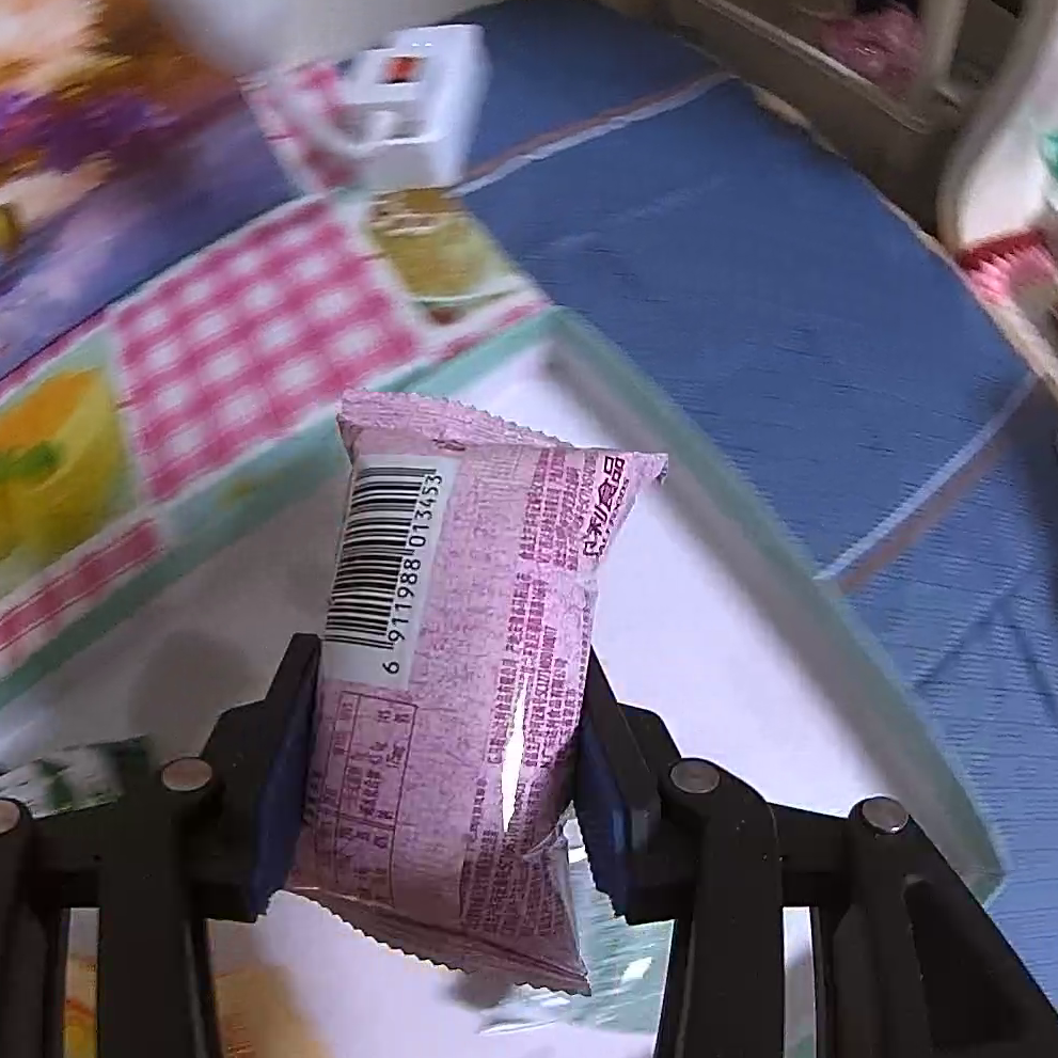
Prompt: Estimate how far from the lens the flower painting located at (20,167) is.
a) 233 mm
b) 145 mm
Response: a

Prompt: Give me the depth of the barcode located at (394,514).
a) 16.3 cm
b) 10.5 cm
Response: b

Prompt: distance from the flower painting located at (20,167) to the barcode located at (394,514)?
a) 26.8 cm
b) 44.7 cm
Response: a

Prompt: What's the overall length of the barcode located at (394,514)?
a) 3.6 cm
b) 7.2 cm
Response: a

